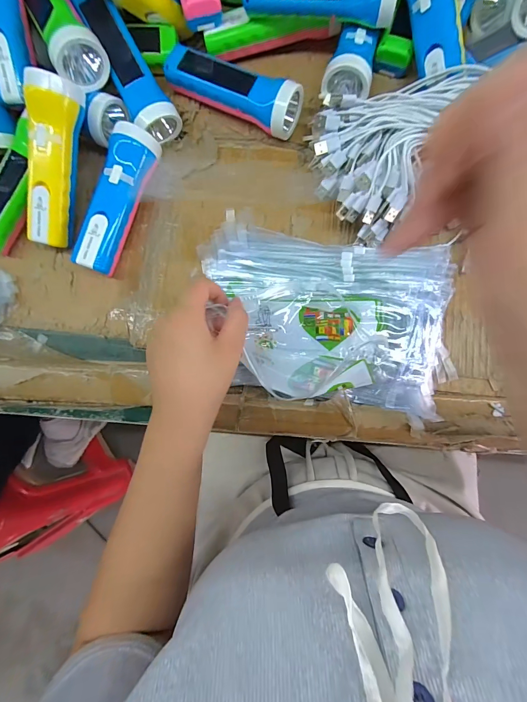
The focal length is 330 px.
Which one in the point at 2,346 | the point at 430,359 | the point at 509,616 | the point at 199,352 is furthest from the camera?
the point at 2,346

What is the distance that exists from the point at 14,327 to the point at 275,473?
0.35 m

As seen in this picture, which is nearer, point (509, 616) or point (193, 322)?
point (509, 616)

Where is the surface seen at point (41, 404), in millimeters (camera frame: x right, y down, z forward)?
(-256, 61, 379)

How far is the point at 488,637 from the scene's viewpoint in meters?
0.15

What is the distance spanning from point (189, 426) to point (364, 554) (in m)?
0.14

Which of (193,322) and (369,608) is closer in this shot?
(369,608)

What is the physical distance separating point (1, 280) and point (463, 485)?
2.023 ft

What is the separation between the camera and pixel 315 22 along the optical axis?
37.3cm

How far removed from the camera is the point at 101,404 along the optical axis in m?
0.37

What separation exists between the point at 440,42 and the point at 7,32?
1.468 feet

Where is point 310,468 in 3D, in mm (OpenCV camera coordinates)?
(57, 145, 404)

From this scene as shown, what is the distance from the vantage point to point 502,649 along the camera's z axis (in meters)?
0.15

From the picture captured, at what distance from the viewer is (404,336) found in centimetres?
34.1

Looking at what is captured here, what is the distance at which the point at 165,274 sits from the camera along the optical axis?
1.264ft

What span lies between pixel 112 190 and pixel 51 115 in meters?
0.08

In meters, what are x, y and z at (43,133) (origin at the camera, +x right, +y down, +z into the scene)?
(-0.220, -0.217, 0.328)

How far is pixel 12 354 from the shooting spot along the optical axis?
1.235 ft

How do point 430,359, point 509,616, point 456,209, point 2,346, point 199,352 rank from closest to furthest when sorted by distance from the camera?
point 456,209, point 509,616, point 199,352, point 430,359, point 2,346

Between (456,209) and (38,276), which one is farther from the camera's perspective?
(38,276)

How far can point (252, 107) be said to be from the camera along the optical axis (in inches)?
14.35

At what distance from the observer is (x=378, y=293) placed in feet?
1.15

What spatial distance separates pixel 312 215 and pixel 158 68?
25.8 centimetres
